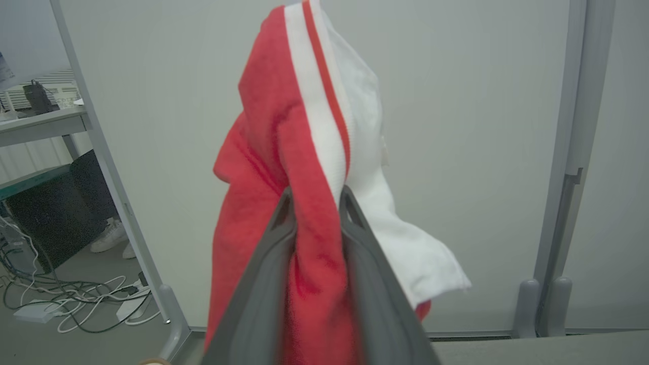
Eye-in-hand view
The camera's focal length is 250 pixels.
Relative to the camera, point [410, 90] sits at a depth of 0.45 m.
The camera is separated from point [532, 322] by 0.57 m.
The distance from the camera to point [76, 229] is 1.38 m.
In camera coordinates, point [113, 270] has a depth of 1.21 m.
The camera sees point [569, 171] at a depth of 0.46 m.
